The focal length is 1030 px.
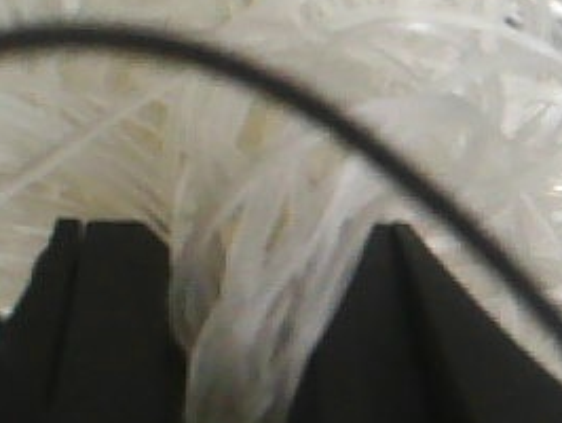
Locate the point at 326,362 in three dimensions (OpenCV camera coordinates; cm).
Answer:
(0.4, 1.3, 9.7)

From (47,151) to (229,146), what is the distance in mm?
25

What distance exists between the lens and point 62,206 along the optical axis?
0.419 feet

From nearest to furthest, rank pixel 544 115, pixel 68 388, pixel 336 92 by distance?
pixel 68 388 < pixel 336 92 < pixel 544 115

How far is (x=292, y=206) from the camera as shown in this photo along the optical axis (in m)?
0.11

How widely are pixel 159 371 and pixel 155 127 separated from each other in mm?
39

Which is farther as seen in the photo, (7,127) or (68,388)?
(7,127)

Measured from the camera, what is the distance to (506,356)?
0.09m

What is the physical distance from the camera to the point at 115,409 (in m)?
0.09

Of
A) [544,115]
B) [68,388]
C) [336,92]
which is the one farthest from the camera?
[544,115]

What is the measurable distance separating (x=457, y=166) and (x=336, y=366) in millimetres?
42

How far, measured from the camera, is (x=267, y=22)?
123mm

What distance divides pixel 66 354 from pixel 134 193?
3.4 cm

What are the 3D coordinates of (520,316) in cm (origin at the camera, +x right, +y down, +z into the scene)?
(3.1, 1.3, 13.9)

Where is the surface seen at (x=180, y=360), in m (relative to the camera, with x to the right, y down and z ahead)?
(-0.009, 0.014, 0.100)

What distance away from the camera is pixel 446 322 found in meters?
0.10

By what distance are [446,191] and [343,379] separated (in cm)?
4.1

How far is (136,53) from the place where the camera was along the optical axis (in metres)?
0.12

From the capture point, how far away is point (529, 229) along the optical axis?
139 mm

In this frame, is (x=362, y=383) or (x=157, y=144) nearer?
(x=362, y=383)

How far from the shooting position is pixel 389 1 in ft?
0.42
